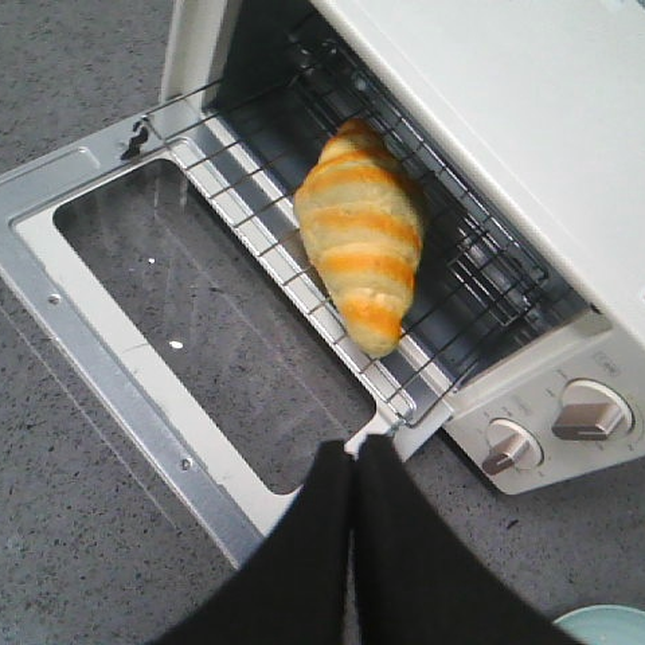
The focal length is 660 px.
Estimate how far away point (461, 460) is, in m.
0.47
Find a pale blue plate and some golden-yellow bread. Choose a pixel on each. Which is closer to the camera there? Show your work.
Pale blue plate: at (602, 624), depth: about 43.2 cm
Golden-yellow bread: at (356, 204), depth: about 37.9 cm
Comparison: 37.9 < 43.2
Closer to the camera: golden-yellow bread
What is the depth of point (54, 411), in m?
0.38
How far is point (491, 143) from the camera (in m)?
0.31
